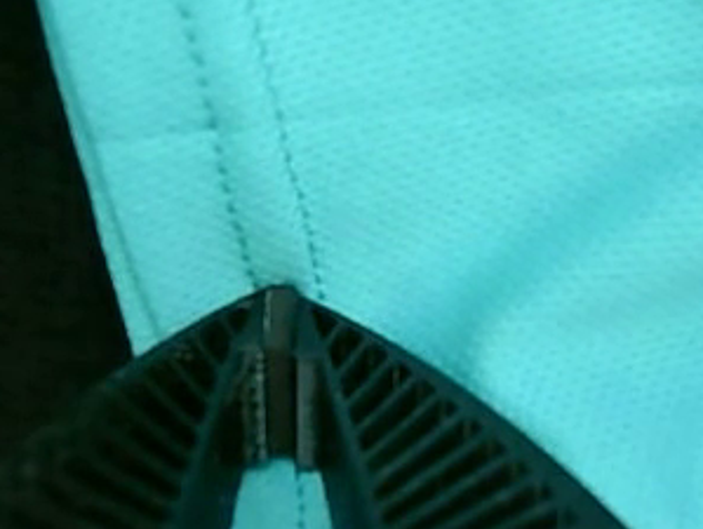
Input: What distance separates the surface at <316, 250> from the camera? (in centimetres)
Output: Relative to the camera, the surface at <316, 250> sits at a depth of 13.7 cm.
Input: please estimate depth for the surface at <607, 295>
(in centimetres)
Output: The surface at <607, 295> lies at roughly 14.4 cm from the camera.
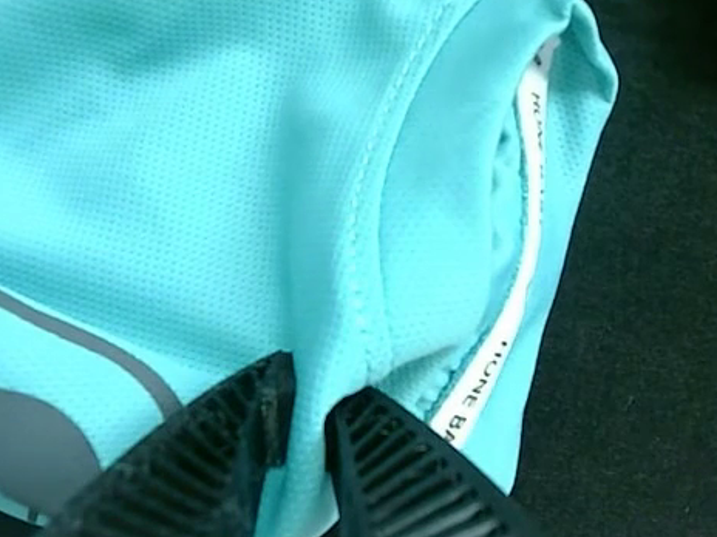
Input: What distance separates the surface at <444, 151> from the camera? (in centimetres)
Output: Relative to the camera, the surface at <444, 151> sits at a depth of 13.6 cm.
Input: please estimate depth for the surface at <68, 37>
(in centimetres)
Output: The surface at <68, 37> lies at roughly 14.0 cm from the camera.
